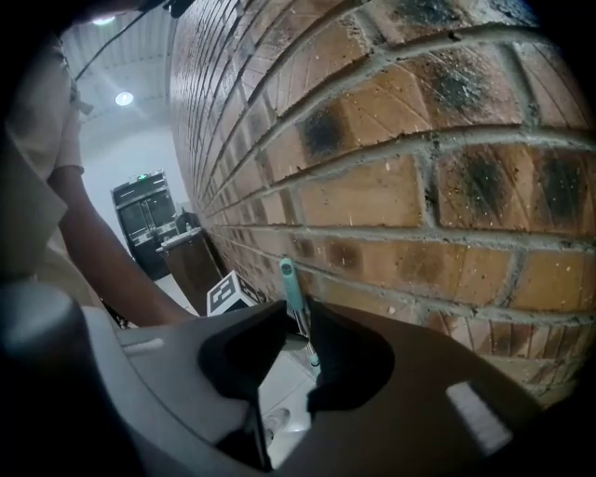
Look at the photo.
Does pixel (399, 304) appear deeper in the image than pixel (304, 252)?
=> No
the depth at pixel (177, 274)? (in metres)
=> 0.991 m
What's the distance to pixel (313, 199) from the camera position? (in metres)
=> 0.138 m
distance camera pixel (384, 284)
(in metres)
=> 0.114 m
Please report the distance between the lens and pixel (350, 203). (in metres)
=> 0.110 m
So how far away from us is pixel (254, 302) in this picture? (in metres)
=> 0.186 m
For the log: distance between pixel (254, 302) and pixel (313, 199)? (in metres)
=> 0.162 m
